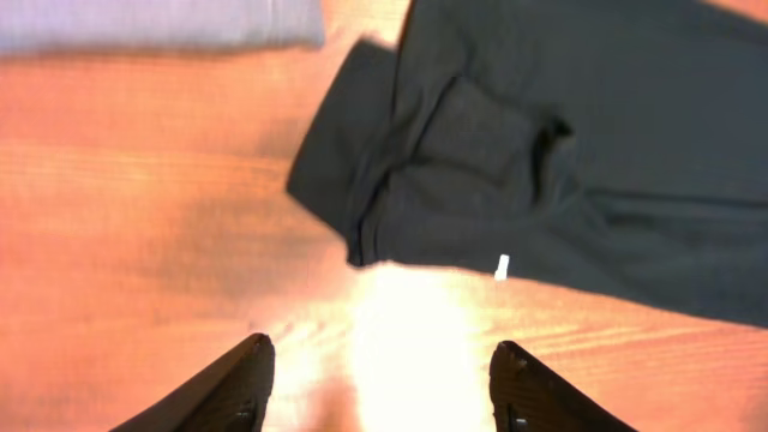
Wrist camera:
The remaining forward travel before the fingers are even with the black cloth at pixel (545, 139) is 30.7 cm.
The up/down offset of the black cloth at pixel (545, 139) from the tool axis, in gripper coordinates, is 2.8 cm down.
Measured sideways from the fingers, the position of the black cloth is 15.7 cm to the right.
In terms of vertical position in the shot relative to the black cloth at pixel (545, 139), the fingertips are further down.
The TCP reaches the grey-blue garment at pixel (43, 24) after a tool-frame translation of 23.8 cm to the left, 7.4 cm up and 22.9 cm forward.
